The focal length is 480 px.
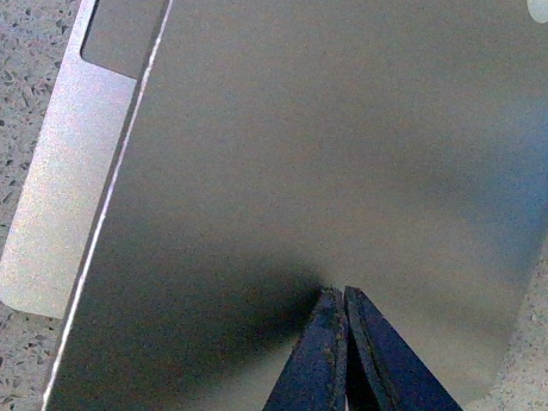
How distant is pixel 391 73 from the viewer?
3.91 inches

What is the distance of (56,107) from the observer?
0.488 ft

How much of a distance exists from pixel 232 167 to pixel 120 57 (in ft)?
0.300

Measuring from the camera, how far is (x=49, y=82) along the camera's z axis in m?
0.151

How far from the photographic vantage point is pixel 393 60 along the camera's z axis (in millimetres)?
99

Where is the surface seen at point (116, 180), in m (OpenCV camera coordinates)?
(-0.023, -0.004, 0.071)

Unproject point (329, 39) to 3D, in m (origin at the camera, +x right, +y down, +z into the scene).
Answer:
(0.010, -0.031, 0.088)

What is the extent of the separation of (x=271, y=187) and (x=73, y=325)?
4.0 centimetres

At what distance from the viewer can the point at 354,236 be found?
0.105 meters

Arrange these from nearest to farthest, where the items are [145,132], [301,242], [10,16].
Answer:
[145,132], [301,242], [10,16]

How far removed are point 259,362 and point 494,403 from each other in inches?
7.62

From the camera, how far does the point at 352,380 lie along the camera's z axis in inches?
3.40

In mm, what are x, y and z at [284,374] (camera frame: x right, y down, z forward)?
(2, 26, 72)

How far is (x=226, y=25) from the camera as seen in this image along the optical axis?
75mm

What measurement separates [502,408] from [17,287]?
9.06 inches

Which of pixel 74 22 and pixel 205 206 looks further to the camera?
pixel 74 22

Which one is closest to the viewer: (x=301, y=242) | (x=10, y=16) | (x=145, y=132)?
(x=145, y=132)

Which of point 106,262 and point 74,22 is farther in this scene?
point 74,22

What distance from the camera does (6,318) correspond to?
0.522 feet

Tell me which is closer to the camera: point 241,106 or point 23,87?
point 241,106

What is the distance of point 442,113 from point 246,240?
6.0cm

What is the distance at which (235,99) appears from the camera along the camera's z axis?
0.080m
